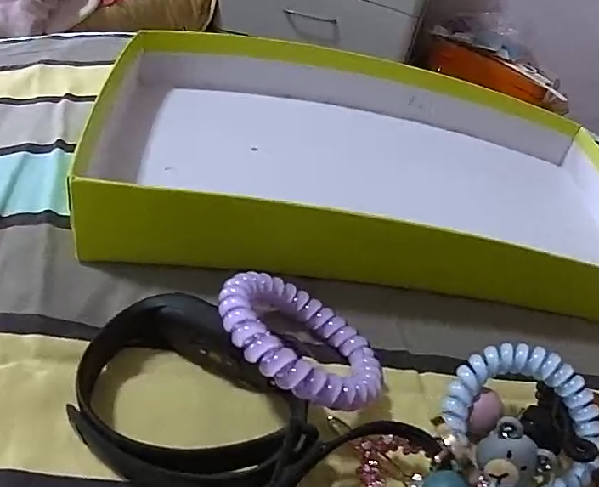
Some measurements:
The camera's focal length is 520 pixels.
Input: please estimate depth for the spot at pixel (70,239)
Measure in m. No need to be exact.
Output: approximately 0.18 meters
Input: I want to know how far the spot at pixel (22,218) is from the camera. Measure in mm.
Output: approximately 182 millimeters
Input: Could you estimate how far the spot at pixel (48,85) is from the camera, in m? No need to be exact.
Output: approximately 0.27 meters
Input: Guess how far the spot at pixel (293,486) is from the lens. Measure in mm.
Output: approximately 117 millimeters
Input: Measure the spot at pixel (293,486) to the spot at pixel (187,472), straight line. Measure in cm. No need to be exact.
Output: approximately 3 centimeters
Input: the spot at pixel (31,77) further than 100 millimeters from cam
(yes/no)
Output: yes
